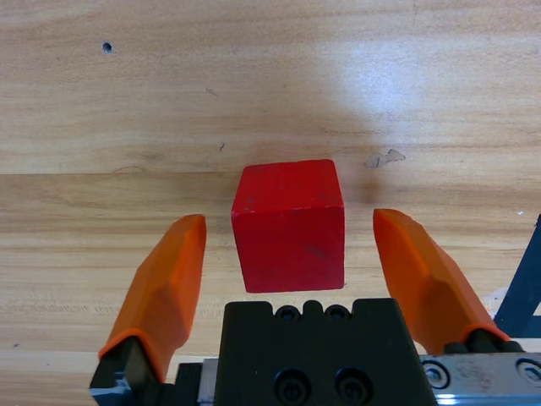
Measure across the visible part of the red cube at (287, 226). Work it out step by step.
Physical size ≈ 3.7 cm
Edges: (232, 229), (344, 223)
Size in pixels = √((344 - 232)² + (229 - 223)²) = 112 px
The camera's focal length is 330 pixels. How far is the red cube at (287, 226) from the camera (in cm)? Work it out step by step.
Depth = focal length · physical size / size in pixels = 330 · 3.7 / 112 = 10.9 cm
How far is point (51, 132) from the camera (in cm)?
14.9
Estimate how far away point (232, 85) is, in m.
0.134
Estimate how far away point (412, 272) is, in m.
0.108
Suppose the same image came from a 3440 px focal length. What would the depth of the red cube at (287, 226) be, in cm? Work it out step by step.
Depth = focal length · physical size / size in pixels = 3440 · 3.7 / 112 = 113.6 cm
